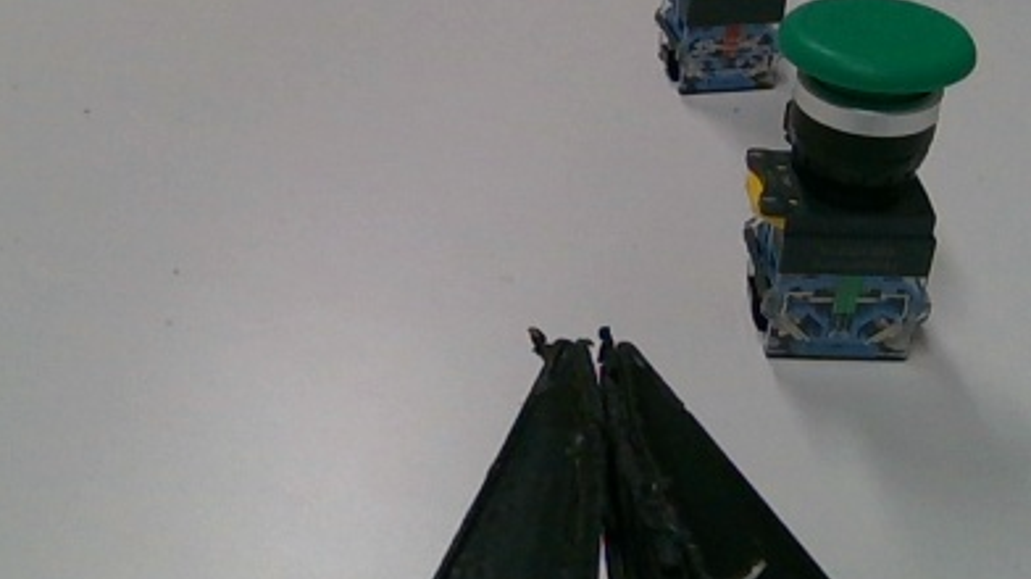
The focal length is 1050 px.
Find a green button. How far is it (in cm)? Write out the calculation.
Location: (885, 46)
Endpoints: (779, 37), (973, 53)
Span in pixels = sqrt((973 - 779)^2 + (53 - 37)^2) = 195 px
Real span: about 3.7 cm
Distance from the camera = focal length * real span / span in pixels = 1050 * 3.7 / 195 = 19.9 cm
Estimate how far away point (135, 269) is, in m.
0.28
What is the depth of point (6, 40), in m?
0.39
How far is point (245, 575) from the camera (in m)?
0.20
